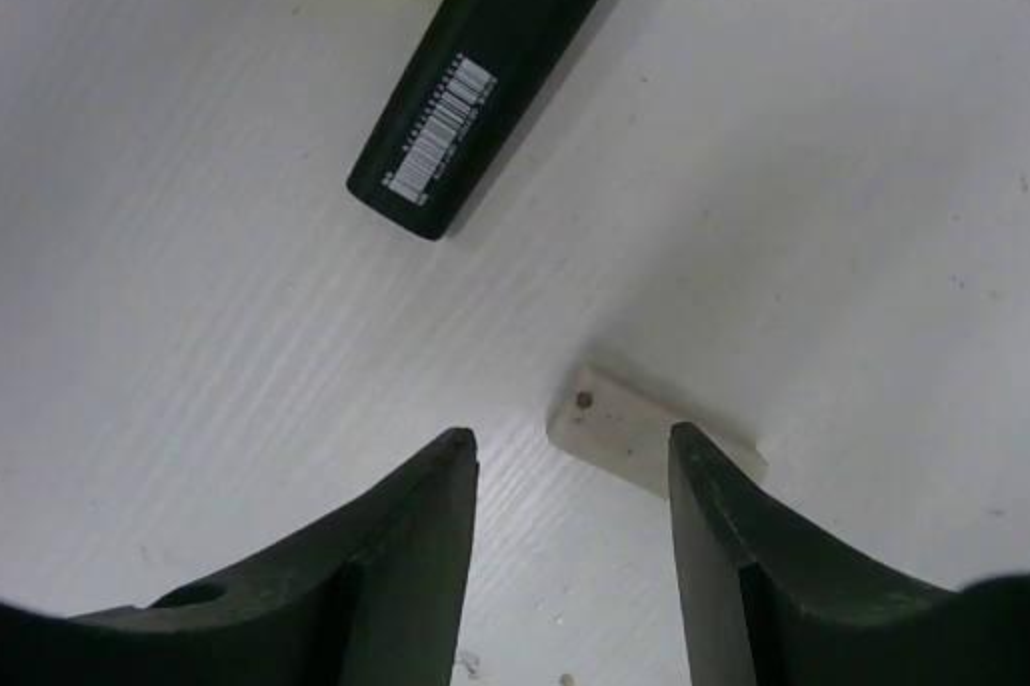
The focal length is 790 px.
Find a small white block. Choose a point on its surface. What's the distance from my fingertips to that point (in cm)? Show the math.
Where the fingertips would meet: at (572, 446), depth ≈ 14.9 cm
Small white block: at (611, 427), depth ≈ 19.3 cm
Ahead = object depth − fingertip depth = 19.3 − 14.9 = 4.4 cm
Right of the fingertips ≈ 0.8 cm
Down from the fingertips ≈ 0.1 cm
Straight-line distance = √(ahead² + right² + down²) = √(4.4² + 0.8² + 0.1²) = 4.5 cm
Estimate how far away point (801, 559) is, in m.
0.084
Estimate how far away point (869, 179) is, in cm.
19.4
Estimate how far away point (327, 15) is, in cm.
17.0
